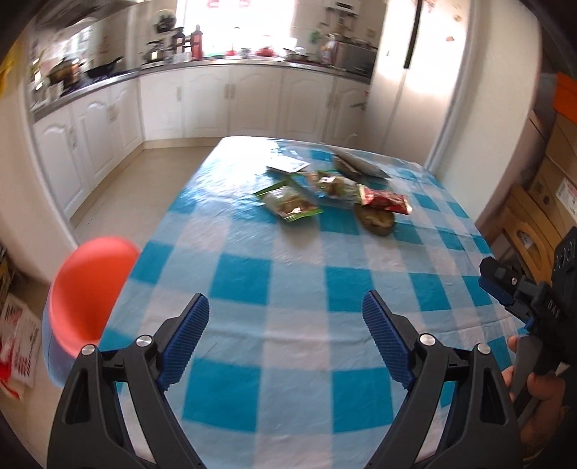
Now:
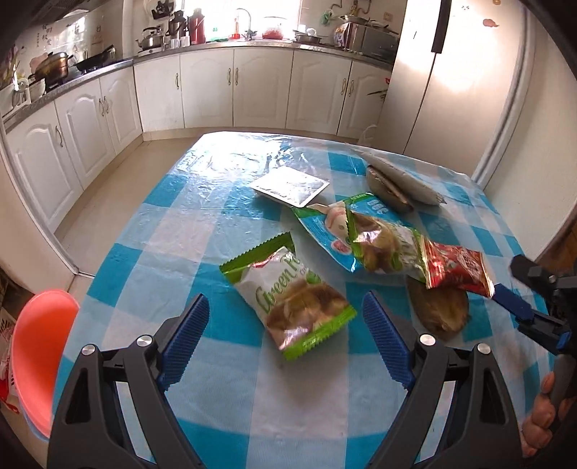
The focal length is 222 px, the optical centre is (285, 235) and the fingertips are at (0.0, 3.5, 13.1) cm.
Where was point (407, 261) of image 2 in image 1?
[348, 191]
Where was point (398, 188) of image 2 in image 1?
[352, 165]
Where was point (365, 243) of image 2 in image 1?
[324, 182]
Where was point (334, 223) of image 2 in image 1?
[311, 179]
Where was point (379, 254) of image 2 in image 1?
[332, 186]
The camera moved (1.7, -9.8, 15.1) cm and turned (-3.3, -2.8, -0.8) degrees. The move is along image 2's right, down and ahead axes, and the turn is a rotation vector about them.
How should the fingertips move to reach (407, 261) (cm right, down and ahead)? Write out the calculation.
In image 1: (348, 191)
Lens distortion: too large to triangulate
Estimated depth: about 14.6 cm
Right of the camera: about 9.0 cm
Down from the camera: about 1.9 cm
Offset = (right, down, depth) - fingertips = (9.0, 1.9, 14.6) - (0.0, 3.5, 13.1) = (9.0, -1.6, 1.5) cm
Would closing now pinch that exact spot? no
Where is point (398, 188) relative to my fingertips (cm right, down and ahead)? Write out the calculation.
In image 1: (352, 165)
Lens distortion: noticeable, but triangulation still works here
Without the rotation = (352, 165) rotated by (3.3, 2.8, 0.8) degrees = (367, 150)
Shift in y = 150 - 188 = -38 px
Pixels from centre = 150 - 235 = -85 px
Depth = (focal length * move down - pixels from centre * move ahead) / shift = (222 * (-9.8) - (-85) * 15.1) / (-38) = (-2175.6 - (-1283.5)) / (-38) = -892.1 / (-38) = 23.5 cm
Right of the camera: about 13.4 cm
Down from the camera: about -5.7 cm
Offset = (right, down, depth) - fingertips = (13.4, -5.7, 23.5) - (0.0, 3.5, 13.1) = (13.4, -9.2, 10.4) cm
Would closing now pinch that exact spot? no
